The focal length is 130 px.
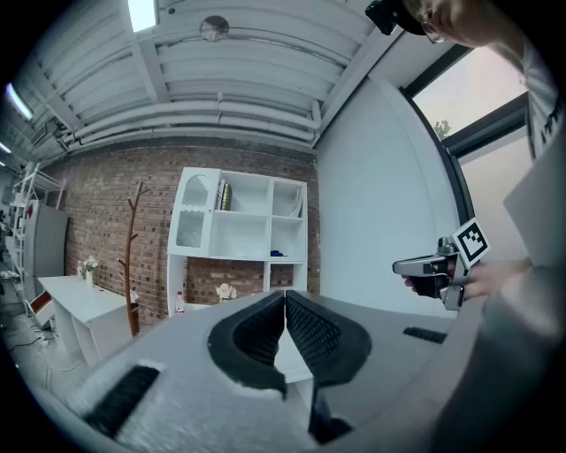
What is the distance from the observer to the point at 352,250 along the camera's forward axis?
3.230ft

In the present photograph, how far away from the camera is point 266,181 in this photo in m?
1.08

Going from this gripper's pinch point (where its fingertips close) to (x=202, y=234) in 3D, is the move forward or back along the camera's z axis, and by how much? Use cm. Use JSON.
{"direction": "forward", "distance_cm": 69.6}

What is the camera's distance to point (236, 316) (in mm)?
64

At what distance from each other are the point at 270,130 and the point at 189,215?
3.630 feet

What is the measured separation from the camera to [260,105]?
1.25m

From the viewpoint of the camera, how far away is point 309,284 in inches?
50.61

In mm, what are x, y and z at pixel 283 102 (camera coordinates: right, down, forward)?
(6, -1415, 1197)

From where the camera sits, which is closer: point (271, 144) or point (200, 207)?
point (200, 207)

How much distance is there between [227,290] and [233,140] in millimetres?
1559

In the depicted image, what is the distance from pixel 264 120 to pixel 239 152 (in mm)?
439

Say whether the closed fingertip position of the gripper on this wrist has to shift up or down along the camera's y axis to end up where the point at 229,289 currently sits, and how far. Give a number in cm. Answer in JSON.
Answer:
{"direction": "down", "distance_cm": 42.8}

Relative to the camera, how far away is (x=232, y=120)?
41.71 inches

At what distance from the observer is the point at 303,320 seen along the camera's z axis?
0.261ft

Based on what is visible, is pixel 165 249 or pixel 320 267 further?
pixel 320 267

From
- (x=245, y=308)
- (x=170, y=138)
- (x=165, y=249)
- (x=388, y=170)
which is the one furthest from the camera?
(x=170, y=138)

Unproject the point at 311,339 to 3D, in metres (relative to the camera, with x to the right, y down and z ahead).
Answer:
(0.018, 0.072, 0.069)

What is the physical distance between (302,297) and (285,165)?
155.5 cm

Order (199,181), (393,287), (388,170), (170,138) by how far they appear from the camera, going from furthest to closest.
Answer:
(170,138) > (199,181) > (388,170) > (393,287)

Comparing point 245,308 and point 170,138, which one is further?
point 170,138

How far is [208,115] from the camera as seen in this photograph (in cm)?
98.9

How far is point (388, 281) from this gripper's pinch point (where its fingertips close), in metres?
0.89

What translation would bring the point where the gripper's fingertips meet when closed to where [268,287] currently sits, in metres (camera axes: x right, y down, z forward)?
(-0.110, 0.373, 0.774)

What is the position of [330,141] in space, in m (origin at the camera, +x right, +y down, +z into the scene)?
(0.545, -0.981, 1.340)

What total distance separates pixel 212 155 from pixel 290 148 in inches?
36.31

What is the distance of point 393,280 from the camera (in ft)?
2.07

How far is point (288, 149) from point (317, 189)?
616 mm
